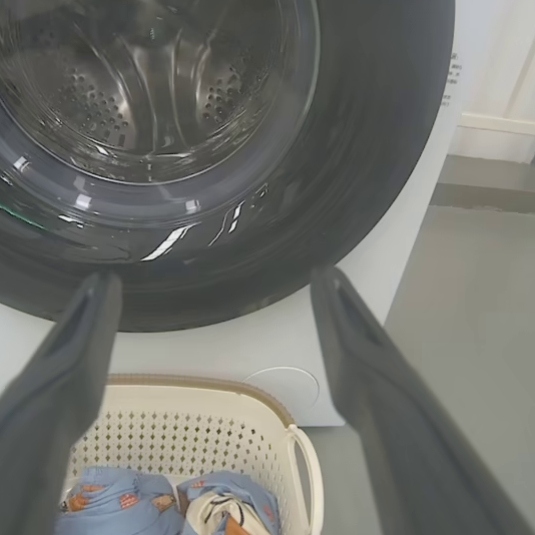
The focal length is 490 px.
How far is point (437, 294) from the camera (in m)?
1.00
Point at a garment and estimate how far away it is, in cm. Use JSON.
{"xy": [231, 533], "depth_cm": 44.0}
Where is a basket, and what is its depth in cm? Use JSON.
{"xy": [177, 428], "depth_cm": 55.5}
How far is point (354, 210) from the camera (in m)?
0.42
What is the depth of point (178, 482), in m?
0.58
